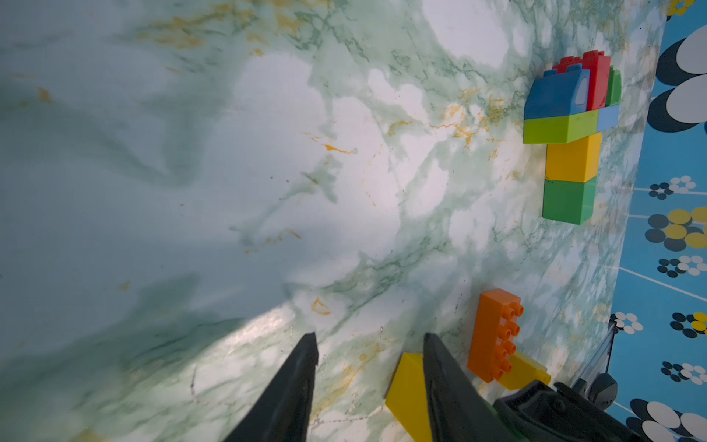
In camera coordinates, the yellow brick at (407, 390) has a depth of 0.15 m.
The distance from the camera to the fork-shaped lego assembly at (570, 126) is 0.18 m.
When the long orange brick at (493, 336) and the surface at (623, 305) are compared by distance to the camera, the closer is the long orange brick at (493, 336).
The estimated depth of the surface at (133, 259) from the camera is 0.08 m.
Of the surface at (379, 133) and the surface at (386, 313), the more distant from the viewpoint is the surface at (386, 313).
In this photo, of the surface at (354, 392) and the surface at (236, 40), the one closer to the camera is the surface at (236, 40).
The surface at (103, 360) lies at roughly 0.08 m from the camera.
